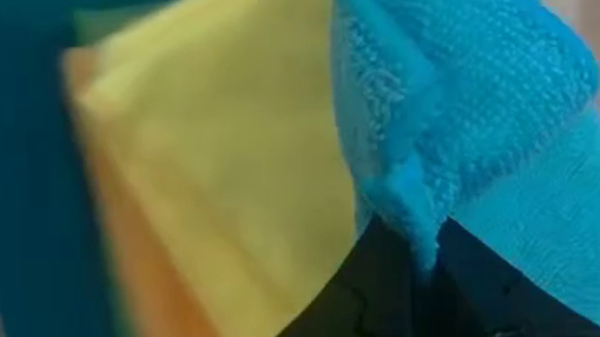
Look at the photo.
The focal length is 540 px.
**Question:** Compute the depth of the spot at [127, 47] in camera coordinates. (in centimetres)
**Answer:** About 17.1 centimetres.

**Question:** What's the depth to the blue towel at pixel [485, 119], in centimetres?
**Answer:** About 10.2 centimetres.

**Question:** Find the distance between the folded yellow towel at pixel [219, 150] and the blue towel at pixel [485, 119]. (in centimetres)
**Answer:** About 8.8 centimetres.

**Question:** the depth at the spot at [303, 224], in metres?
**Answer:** About 0.167 metres.

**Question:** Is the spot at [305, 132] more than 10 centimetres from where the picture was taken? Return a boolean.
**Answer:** True

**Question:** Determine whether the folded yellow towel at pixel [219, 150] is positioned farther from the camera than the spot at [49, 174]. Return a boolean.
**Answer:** False

